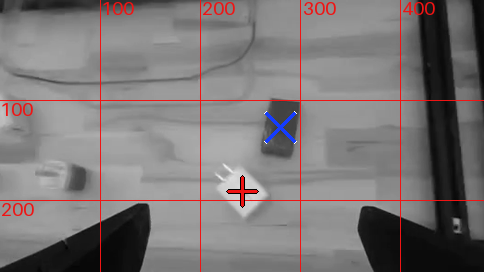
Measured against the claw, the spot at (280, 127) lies right.
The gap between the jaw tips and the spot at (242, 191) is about 217 mm.
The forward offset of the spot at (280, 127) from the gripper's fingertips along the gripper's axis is 239 mm.
